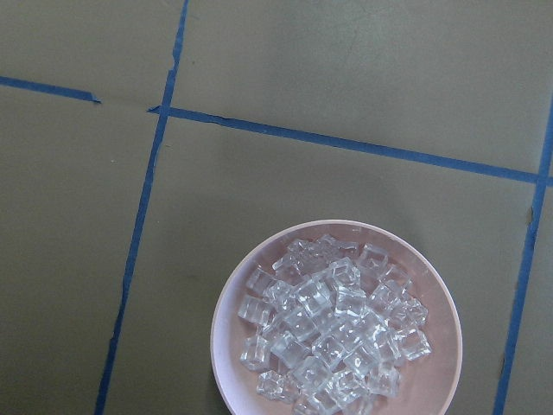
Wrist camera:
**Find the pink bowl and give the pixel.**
(x=225, y=346)

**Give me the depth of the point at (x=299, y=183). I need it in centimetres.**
42.6 cm

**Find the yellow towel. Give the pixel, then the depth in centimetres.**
not in this picture

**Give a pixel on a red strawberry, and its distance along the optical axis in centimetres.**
no red strawberry in view

